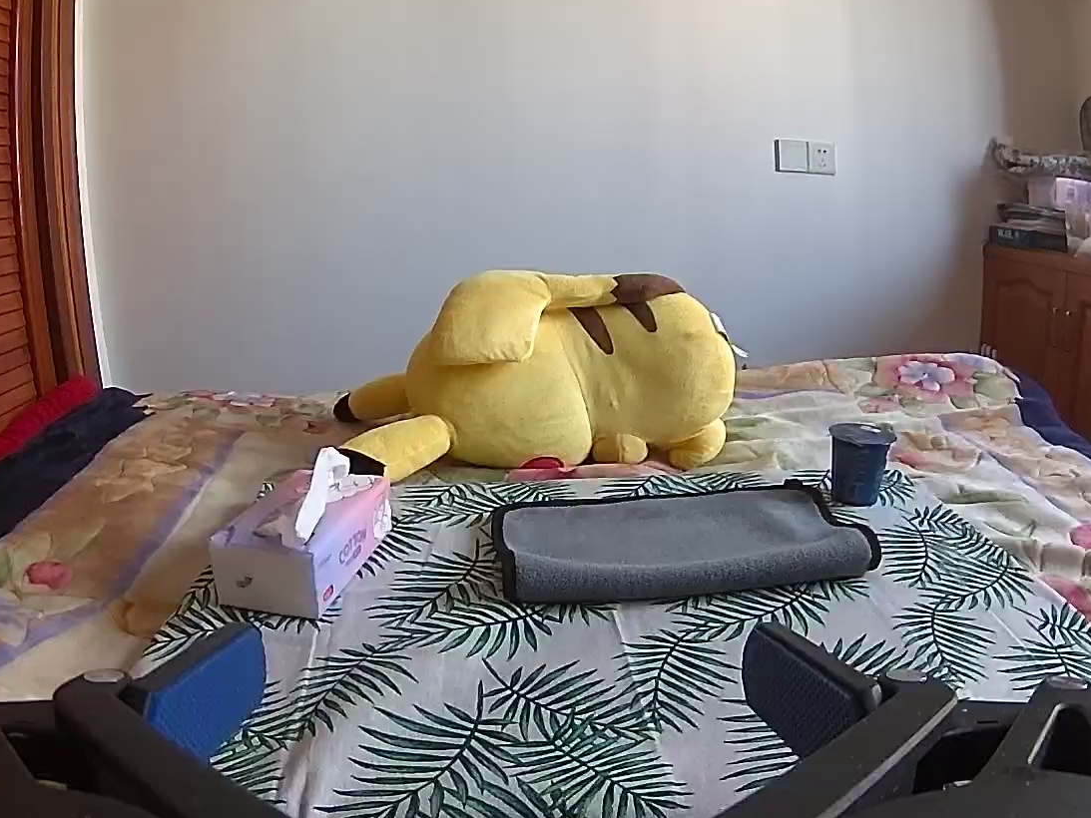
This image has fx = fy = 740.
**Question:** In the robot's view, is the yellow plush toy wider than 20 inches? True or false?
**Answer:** False.

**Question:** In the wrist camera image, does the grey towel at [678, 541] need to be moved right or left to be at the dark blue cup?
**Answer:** Right.

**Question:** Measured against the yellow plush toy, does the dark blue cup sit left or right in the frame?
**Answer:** Right.

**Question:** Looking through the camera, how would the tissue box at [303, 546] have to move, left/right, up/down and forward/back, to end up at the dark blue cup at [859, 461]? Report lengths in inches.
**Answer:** 18.3 inches right, then 2.2 inches up, then 6.2 inches forward.

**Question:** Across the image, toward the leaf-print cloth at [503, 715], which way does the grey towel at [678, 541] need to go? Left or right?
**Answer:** Left.

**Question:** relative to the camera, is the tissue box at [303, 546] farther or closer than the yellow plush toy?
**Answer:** Closer.

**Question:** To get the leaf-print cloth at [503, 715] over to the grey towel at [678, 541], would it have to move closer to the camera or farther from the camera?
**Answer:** Farther.

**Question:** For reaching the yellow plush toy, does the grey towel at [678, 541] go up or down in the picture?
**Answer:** Up.

